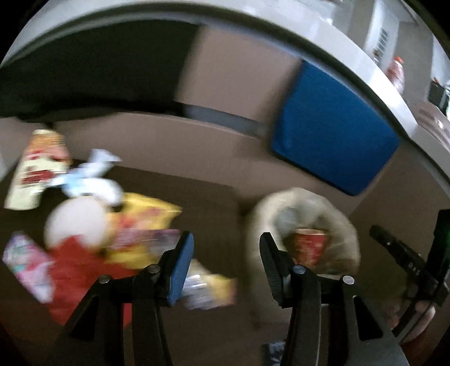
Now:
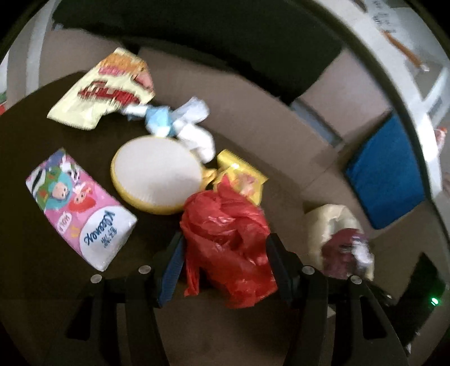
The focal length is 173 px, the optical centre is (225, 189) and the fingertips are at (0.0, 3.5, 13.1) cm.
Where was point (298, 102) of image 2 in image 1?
[190, 106]
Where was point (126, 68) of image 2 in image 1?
[44, 148]
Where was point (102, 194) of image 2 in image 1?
[44, 254]
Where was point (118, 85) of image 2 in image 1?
[41, 166]
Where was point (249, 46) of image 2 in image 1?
[116, 85]
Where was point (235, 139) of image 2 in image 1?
[152, 168]
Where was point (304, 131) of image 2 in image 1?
[209, 132]
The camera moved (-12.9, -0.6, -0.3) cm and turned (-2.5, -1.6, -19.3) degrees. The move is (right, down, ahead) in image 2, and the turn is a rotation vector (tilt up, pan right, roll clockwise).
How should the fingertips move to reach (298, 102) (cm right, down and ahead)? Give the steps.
In image 1: (190, 106)
Lens distortion: too large to triangulate
Depth ≈ 25.4 cm
Right of the camera ≈ 12.7 cm
Down from the camera ≈ -15.3 cm
Offset = (right, down, depth) - fingertips = (12.7, -15.3, 25.4) - (0.0, 3.5, 13.1) = (12.7, -18.8, 12.3) cm
Would the fingertips close on that exact spot? no
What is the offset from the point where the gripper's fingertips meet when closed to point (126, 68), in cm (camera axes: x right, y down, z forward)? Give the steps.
In image 1: (44, 148)
Lens distortion: too large to triangulate
Depth ≈ 17.7 cm
Right of the camera ≈ -14.6 cm
Down from the camera ≈ -17.9 cm
Offset = (right, down, depth) - fingertips = (-14.6, -17.9, 17.7) - (0.0, 3.5, 13.1) = (-14.6, -21.4, 4.6) cm
Would the fingertips close on that exact spot? no
